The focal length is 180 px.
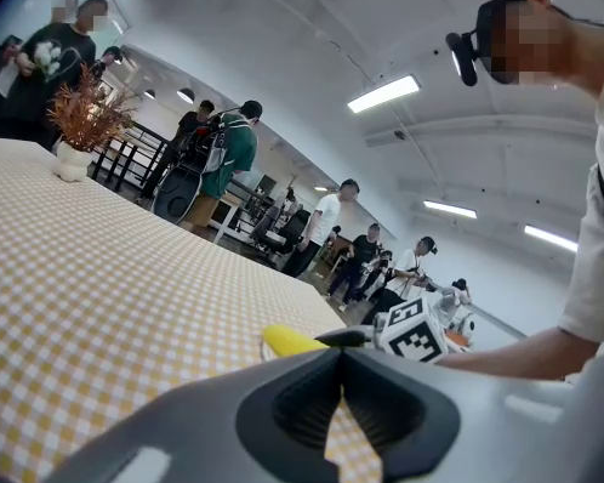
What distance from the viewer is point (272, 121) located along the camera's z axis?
122.22 inches

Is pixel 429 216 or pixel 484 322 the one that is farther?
pixel 429 216

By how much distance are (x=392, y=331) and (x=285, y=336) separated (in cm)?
16.1

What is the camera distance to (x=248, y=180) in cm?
782.8

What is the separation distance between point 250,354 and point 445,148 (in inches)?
148.54

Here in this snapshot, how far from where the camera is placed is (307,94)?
3055 millimetres

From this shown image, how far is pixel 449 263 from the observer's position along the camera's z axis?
3.41 meters

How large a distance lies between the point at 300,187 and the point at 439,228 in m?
4.81

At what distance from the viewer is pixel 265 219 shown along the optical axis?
3.05 metres

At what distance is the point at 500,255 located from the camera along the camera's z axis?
252.0cm

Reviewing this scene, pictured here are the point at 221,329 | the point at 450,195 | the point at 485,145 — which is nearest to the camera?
the point at 221,329

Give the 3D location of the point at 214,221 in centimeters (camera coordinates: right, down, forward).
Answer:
(-161.0, -37.5, 329.5)

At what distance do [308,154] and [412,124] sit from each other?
2.01m

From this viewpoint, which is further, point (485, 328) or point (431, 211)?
point (431, 211)

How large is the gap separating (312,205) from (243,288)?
660.4 centimetres

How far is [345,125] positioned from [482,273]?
4344 millimetres

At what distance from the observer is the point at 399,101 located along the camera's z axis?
233.5 cm

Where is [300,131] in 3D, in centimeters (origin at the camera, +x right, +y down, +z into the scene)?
(-8.8, -210.7, 329.7)

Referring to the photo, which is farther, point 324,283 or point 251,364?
point 324,283

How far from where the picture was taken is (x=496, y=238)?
8.614 ft

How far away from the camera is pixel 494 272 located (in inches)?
99.23

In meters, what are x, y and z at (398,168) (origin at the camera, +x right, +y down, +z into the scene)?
(2.211, -1.788, 3.814)

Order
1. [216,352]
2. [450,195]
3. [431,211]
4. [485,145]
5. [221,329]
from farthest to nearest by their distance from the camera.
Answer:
[431,211]
[450,195]
[485,145]
[221,329]
[216,352]
